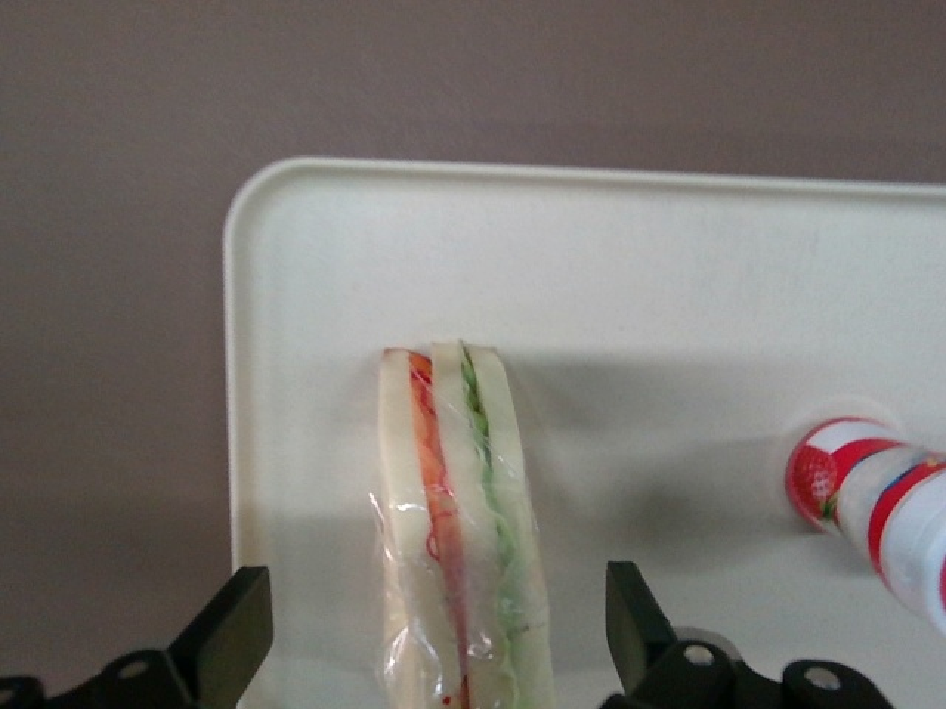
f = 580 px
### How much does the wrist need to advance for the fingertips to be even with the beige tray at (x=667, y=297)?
Approx. 7.7 centimeters.

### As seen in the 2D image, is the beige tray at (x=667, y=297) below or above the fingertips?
Above.

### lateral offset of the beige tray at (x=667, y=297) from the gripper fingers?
Right: 8.9 centimeters.

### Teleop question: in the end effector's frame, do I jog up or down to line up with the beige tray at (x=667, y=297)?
Up.

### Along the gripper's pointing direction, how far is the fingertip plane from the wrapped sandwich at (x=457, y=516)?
Approx. 1.3 centimeters.

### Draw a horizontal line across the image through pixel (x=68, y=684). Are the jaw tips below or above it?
Above.

